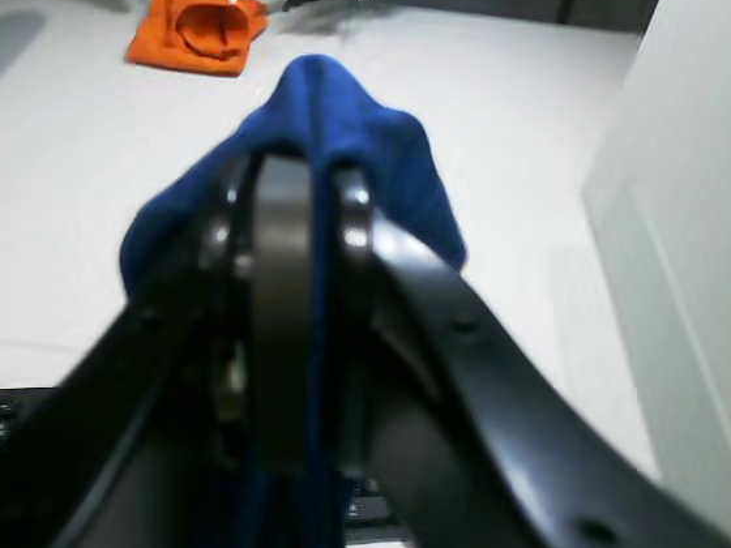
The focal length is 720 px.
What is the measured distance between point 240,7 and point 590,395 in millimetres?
708

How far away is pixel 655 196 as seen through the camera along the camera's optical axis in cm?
67.5

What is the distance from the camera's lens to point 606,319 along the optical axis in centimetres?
70.5

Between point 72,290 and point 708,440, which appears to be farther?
point 72,290

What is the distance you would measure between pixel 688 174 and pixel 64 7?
0.912m

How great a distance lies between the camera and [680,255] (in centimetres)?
62.0

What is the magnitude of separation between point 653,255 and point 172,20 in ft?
2.304

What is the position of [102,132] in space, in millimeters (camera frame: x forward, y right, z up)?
(835, -317, 170)

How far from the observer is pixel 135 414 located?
0.067 m

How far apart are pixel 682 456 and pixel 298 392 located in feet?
1.822

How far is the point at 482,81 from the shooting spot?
3.391 ft

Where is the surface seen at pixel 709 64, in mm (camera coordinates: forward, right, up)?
(620, 283, 174)

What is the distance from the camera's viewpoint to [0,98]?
2.820 feet

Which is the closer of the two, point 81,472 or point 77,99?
point 81,472

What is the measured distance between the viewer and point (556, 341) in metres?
0.672

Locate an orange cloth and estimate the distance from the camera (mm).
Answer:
(196, 25), 995 mm

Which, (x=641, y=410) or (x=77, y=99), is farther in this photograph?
(x=77, y=99)

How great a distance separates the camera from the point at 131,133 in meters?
0.838
